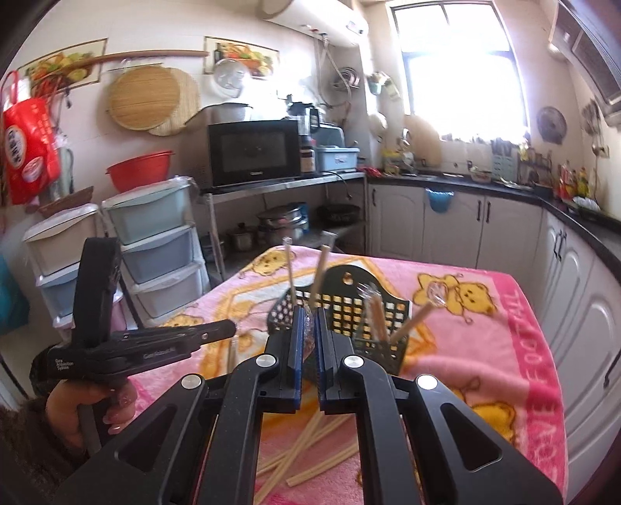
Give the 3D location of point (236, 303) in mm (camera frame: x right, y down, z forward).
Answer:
(-171, 112, 542)

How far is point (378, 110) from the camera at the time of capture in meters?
1.780

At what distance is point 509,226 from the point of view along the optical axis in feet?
3.427

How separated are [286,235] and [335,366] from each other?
1.114 metres

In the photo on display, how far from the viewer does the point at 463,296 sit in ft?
1.536

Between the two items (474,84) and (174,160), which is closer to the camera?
(174,160)

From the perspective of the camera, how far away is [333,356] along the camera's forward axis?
0.287ft

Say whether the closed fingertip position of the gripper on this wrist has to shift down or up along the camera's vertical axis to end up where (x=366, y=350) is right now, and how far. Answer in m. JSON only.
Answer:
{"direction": "down", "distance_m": 0.073}

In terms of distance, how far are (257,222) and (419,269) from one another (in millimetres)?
1060

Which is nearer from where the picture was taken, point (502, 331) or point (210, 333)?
point (210, 333)

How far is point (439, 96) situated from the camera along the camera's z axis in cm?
151.4

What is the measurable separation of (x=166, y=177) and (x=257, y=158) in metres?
0.380

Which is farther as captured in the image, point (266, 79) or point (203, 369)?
point (266, 79)

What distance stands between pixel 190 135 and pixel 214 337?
1.022 m

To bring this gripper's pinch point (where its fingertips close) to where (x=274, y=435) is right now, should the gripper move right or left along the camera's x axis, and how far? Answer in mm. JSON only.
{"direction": "left", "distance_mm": 43}

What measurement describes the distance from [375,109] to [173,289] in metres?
2.001

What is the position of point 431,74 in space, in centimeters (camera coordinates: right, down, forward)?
(111.0, -163.5, 146.8)

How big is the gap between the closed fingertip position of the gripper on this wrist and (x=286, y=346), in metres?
0.036

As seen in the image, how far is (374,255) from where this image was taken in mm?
1821

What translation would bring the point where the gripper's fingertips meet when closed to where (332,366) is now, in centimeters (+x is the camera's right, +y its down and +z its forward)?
(0.8, 0.4, -4.9)

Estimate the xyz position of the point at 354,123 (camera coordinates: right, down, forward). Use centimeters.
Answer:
(38.6, -111.3, 175.9)

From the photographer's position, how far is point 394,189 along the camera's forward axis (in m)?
1.518

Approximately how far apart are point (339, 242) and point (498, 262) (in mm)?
1198

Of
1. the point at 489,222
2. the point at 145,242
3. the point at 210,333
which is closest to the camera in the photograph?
the point at 210,333

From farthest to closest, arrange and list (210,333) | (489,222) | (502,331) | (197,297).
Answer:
(489,222), (197,297), (502,331), (210,333)

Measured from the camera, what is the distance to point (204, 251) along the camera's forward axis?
1078 millimetres

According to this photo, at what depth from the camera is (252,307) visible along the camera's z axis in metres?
0.521
